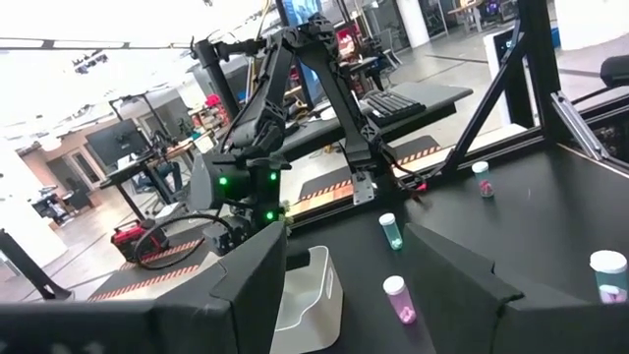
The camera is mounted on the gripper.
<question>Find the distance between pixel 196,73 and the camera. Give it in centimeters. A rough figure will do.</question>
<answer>About 453 cm from the camera.</answer>
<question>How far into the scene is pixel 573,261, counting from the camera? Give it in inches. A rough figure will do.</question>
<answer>It's about 16 in away.</answer>
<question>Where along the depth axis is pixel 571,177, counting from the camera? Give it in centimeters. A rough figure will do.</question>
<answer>It's 53 cm away.</answer>
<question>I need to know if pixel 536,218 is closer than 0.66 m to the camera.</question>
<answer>Yes</answer>
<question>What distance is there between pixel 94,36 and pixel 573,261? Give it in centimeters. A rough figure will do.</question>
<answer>Around 409 cm.</answer>
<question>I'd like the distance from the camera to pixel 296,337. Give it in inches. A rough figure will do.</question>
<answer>Roughly 17 in.</answer>
